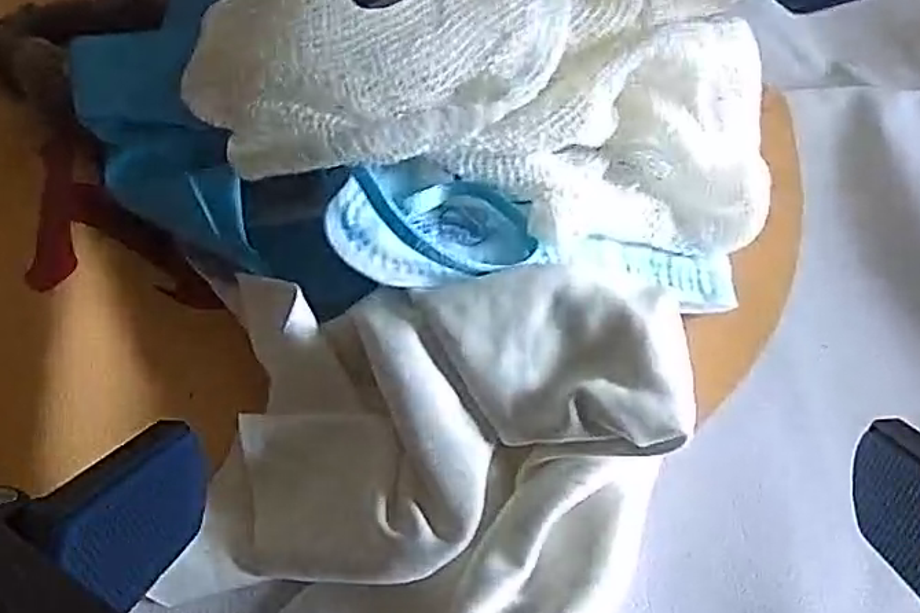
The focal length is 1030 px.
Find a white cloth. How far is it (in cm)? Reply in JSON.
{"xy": [446, 457], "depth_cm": 16.1}
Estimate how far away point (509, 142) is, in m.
0.187
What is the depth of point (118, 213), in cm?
20.2
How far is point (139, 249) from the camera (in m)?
0.199
